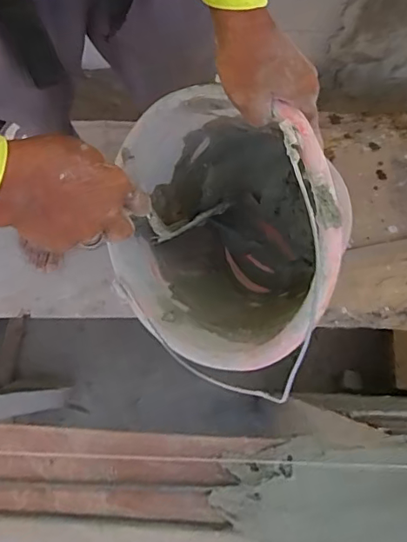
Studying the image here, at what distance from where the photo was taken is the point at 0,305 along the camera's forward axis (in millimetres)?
1100

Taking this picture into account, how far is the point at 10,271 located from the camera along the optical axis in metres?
1.123

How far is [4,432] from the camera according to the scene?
0.606 m

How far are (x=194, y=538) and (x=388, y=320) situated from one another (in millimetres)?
669

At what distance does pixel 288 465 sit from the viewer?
57.9 cm

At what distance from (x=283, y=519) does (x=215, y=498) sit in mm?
67

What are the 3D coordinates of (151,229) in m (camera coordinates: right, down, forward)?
(-0.050, -0.045, 0.506)

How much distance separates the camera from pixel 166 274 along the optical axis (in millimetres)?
552

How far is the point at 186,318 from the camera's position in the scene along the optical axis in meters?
0.515

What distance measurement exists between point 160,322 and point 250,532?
221 mm

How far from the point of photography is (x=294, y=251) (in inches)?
22.40

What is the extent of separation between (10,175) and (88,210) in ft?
0.210

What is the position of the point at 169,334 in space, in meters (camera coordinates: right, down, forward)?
(-0.030, 0.048, 0.494)

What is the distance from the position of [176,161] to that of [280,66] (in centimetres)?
20.7

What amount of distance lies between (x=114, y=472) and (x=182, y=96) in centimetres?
37.9

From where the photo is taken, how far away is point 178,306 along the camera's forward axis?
0.526 m

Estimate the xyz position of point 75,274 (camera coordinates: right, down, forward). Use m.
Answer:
(-0.265, -0.009, 1.121)

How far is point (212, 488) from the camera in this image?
0.585m
